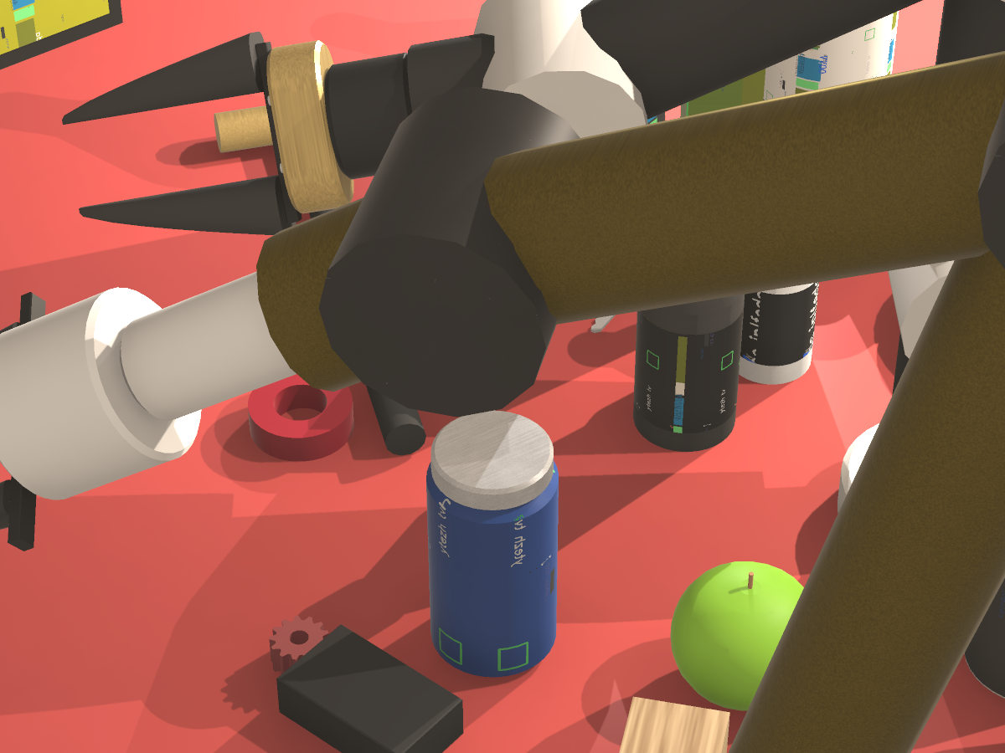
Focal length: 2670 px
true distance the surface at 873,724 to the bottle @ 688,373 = 0.6 meters.
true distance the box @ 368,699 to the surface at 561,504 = 0.2 meters.
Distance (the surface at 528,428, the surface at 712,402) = 0.2 meters.
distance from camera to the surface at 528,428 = 1.4 meters.
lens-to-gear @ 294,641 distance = 1.5 meters.
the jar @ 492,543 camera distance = 1.4 meters.
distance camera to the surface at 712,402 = 1.6 meters.
